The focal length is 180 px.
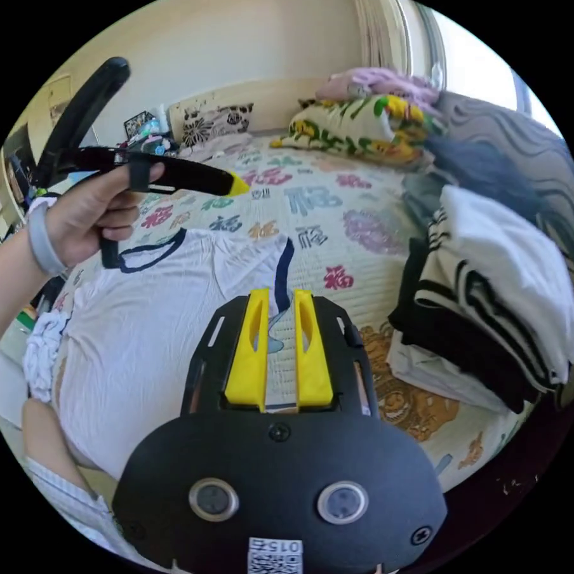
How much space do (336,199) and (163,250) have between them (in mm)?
470

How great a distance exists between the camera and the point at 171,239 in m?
0.40

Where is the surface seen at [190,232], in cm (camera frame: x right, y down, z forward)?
(-24.2, -14.1, 40.4)

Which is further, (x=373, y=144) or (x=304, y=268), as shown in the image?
(x=373, y=144)

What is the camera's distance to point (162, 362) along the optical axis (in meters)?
0.21

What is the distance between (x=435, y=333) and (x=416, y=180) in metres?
0.46

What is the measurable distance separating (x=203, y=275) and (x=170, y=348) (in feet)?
0.47

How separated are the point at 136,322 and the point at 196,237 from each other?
23.4 centimetres

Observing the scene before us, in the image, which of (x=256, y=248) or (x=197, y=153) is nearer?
(x=256, y=248)

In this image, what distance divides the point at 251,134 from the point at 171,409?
6.320 feet

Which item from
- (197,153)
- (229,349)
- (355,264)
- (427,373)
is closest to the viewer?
(229,349)

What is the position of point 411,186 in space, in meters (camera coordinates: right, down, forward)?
(0.340, -0.276, 0.380)

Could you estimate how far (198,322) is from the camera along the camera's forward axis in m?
0.25

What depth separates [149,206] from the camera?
0.62m

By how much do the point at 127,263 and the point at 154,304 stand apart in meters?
0.24

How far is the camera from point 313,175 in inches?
22.51

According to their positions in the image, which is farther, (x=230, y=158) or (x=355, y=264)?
(x=230, y=158)

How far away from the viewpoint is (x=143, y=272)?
0.34 m

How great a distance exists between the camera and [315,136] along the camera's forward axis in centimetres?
83.3

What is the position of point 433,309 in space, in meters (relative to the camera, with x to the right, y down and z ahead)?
(0.138, 0.019, 0.134)

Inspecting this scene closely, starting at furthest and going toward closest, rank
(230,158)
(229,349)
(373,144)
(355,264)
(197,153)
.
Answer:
(197,153)
(230,158)
(373,144)
(355,264)
(229,349)

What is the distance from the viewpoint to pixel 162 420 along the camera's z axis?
6.47 inches

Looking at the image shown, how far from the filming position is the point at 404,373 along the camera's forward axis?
176 millimetres
